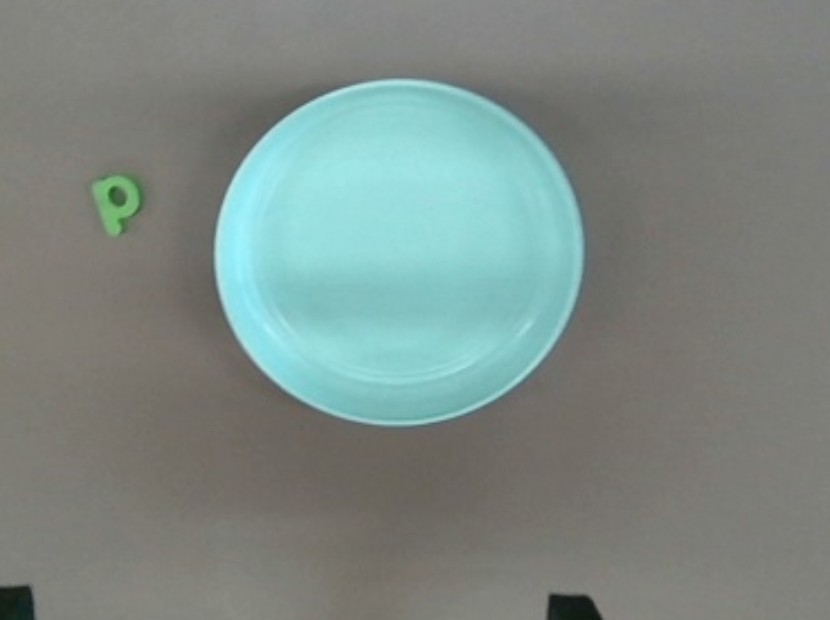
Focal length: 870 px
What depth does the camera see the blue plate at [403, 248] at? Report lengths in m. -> 0.489
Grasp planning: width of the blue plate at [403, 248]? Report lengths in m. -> 0.198
